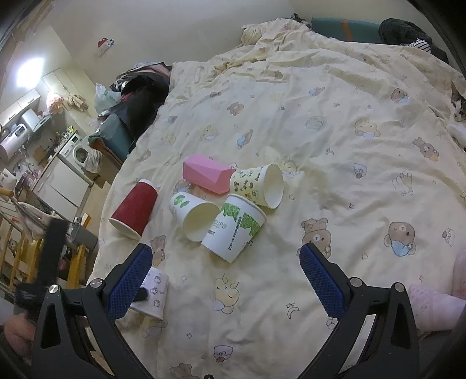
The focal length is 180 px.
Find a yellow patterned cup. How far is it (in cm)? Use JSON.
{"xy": [260, 185], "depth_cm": 24.8}
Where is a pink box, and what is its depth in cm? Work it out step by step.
Location: (206, 173)
Endpoints: (201, 187), (213, 160)
Span in pixels = √((213 − 201)² + (187 − 160)²) = 30 px
Real span ≈ 5.6 cm
Depth = focal length × real span ÷ span in pixels = 180 × 5.6 ÷ 30 = 33.6 cm
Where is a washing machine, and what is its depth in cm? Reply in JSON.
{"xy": [77, 152], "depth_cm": 202.0}
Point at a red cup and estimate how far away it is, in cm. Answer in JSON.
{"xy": [135, 208], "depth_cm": 34.9}
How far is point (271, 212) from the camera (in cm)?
27.4
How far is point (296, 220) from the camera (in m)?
0.252
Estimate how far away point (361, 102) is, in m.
0.301
